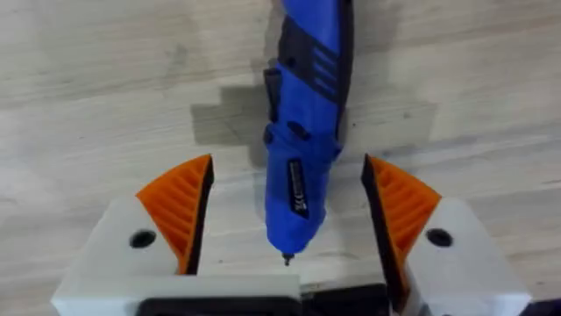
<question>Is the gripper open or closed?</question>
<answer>The gripper is open, with its two fingers apart.</answer>
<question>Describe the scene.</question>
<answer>A blue and black handheld tool lies on a pale, wood-grained surface. Parts of a robot gripper show at the bottom of the view, on either side of the tool's lower end.</answer>
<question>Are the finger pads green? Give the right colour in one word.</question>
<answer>Orange</answer>
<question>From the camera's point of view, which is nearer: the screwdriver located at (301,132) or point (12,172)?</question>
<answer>The screwdriver located at (301,132).</answer>
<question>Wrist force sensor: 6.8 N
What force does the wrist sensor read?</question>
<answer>The wrist sensor reads 6.8 N.</answer>
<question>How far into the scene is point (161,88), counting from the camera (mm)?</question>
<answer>About 224 millimetres.</answer>
